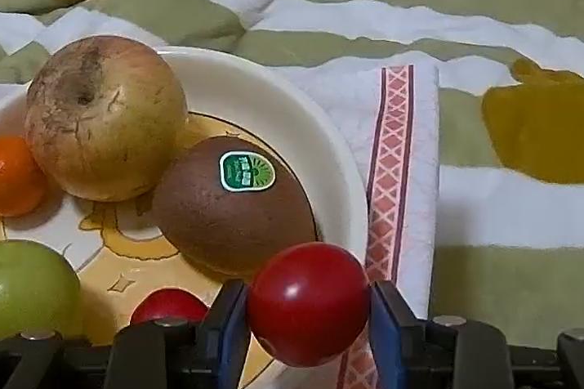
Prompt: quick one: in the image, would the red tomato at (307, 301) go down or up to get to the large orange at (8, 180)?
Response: Up.

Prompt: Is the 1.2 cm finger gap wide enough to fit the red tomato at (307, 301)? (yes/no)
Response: No.

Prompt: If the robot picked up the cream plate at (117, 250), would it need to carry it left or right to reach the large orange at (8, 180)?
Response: Left.

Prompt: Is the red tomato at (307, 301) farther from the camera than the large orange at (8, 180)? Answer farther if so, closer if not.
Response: Closer.

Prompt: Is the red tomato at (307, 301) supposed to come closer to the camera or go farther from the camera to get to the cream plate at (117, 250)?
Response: Farther.

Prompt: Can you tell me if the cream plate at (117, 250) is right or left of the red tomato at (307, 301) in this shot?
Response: Left.

